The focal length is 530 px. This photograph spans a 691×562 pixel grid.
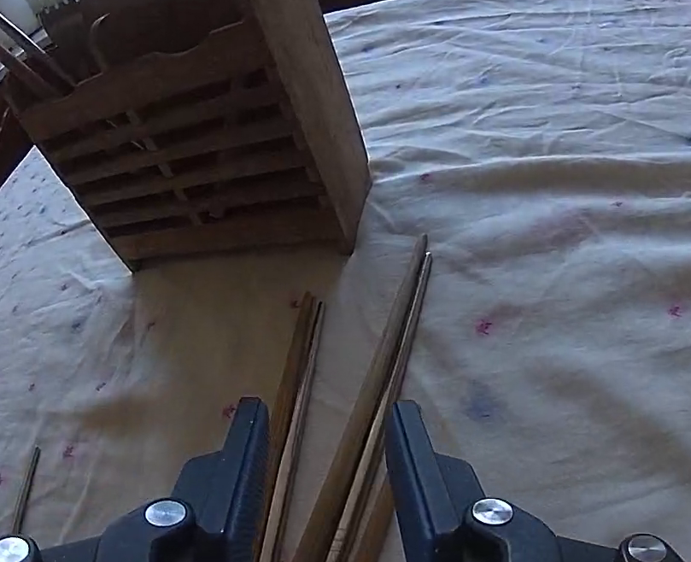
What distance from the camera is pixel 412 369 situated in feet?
0.621

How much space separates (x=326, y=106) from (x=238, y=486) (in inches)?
6.95

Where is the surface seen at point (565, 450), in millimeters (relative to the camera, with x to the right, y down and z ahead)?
(69, 53, 149)

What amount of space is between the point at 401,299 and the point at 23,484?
0.193 meters

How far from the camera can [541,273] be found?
0.201 m

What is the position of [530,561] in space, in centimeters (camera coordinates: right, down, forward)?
(2.8, 4.1, 6.7)

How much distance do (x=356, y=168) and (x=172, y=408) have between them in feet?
0.466

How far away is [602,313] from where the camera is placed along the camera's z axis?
0.178 meters

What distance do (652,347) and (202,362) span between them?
0.594 ft

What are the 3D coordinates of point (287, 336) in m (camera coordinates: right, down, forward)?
(-0.024, 0.023, 0.219)

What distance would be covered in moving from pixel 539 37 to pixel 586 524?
1.115 feet

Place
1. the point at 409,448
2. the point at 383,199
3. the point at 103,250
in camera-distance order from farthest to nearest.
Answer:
the point at 103,250 > the point at 383,199 > the point at 409,448

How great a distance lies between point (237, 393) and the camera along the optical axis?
205 mm

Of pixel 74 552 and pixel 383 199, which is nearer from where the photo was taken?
pixel 74 552

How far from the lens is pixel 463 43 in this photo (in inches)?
14.50

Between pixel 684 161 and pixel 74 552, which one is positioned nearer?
pixel 74 552

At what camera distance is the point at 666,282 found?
0.577 feet

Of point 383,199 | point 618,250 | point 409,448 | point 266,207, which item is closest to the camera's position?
point 409,448

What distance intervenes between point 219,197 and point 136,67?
72mm

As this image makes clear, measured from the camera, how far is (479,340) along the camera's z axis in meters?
0.189

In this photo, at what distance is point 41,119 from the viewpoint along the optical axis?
0.216 metres

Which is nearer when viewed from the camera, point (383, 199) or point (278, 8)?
point (278, 8)

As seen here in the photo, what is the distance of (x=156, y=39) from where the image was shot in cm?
21.2
